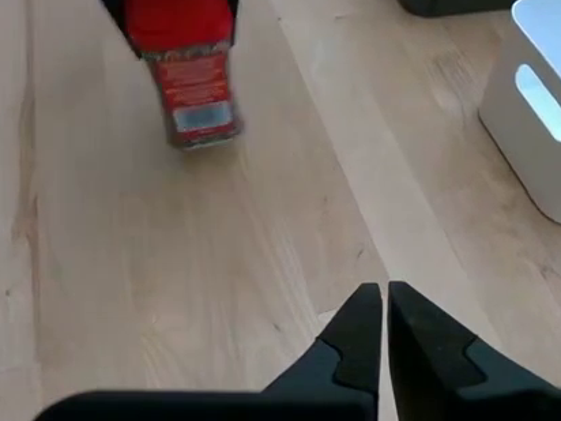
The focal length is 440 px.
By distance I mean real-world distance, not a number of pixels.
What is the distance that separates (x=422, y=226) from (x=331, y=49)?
0.575 feet

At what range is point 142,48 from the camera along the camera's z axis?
22.8cm

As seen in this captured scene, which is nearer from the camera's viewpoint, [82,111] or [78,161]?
[78,161]

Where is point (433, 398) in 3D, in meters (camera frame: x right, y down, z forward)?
(0.023, 0.028, 0.062)

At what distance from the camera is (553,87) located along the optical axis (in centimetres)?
23.6

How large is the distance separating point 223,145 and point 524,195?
211 mm

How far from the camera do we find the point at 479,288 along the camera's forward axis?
252mm

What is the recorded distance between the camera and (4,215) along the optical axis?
11.06 inches

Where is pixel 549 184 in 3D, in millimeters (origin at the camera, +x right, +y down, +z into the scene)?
(171, -17, 261)

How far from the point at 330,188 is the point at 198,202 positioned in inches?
3.32

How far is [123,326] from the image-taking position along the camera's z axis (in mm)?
244

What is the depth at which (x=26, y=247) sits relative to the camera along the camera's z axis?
0.270 m

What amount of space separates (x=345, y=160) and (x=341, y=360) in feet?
0.812

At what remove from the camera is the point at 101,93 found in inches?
13.18

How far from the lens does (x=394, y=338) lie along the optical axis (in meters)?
0.084

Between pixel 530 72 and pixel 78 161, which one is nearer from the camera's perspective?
pixel 530 72

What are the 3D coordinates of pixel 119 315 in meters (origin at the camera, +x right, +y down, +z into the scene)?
(-0.085, 0.056, 0.247)

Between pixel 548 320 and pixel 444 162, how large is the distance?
0.124 m

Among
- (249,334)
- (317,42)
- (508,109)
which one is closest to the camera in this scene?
(249,334)

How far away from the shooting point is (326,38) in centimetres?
37.0

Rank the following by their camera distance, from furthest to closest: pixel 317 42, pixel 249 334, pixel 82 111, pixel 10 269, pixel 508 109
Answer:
pixel 317 42
pixel 82 111
pixel 508 109
pixel 10 269
pixel 249 334

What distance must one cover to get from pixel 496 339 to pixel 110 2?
0.880 feet

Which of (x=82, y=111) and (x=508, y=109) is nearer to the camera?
(x=508, y=109)
